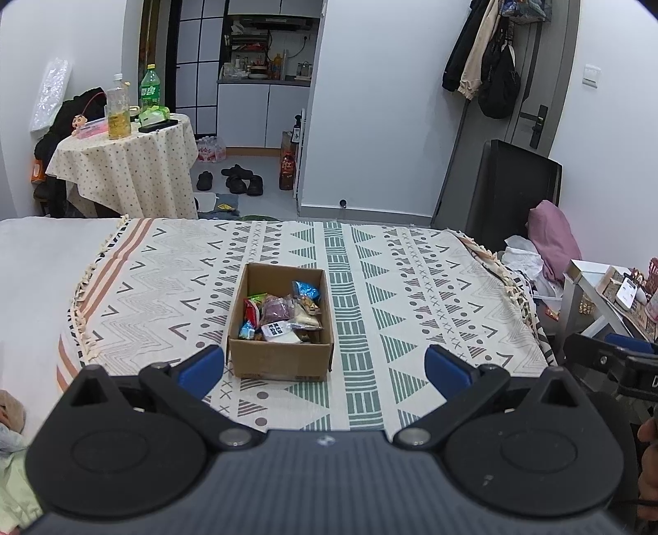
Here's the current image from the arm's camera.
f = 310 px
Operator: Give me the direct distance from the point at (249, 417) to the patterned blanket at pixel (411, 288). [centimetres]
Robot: Best guess: 47.8 cm.
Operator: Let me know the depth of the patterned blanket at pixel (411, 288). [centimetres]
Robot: The depth is 71.9 cm.
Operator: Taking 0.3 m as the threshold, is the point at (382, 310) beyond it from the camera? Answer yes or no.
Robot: Yes.
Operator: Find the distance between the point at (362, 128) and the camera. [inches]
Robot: Maybe 63.1 in.
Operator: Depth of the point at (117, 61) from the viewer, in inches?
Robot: Around 43.1 in.
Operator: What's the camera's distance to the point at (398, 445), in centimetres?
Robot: It's roughly 5.6 cm from the lens.
